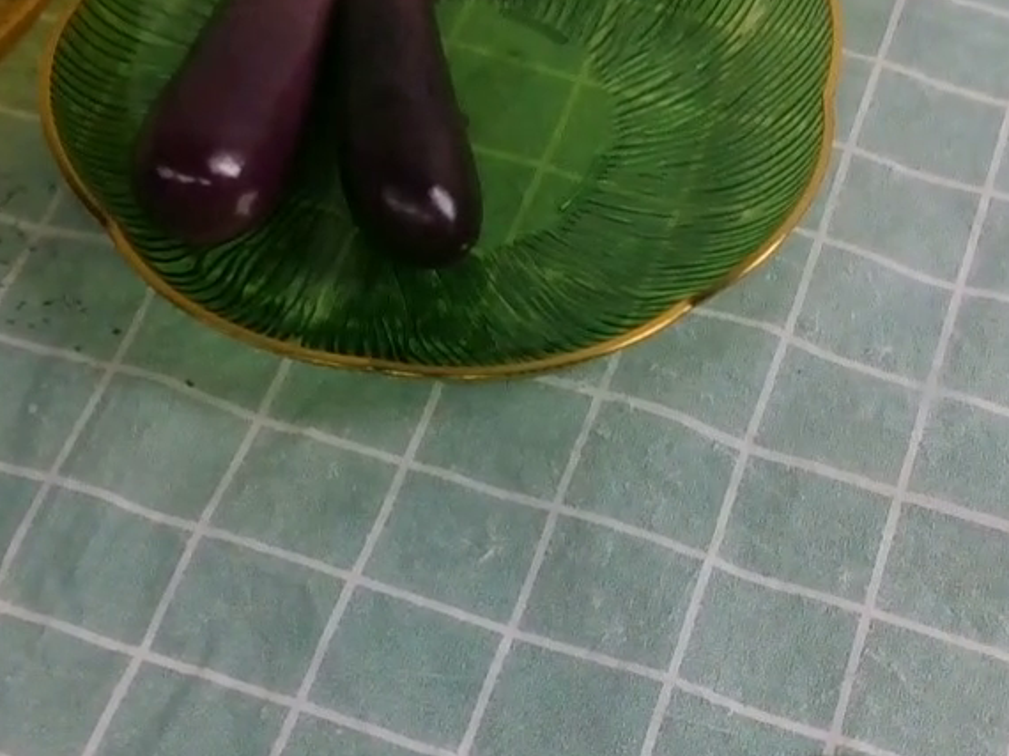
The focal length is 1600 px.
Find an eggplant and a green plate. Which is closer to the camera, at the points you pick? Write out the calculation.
Eggplant: pixel (220, 138), depth ~ 48.0 cm
Green plate: pixel (636, 15), depth ~ 56.2 cm
Compare the depths: 48.0 < 56.2
Answer: eggplant
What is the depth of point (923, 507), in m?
0.478
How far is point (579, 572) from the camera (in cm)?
46.3
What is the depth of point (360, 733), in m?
0.440
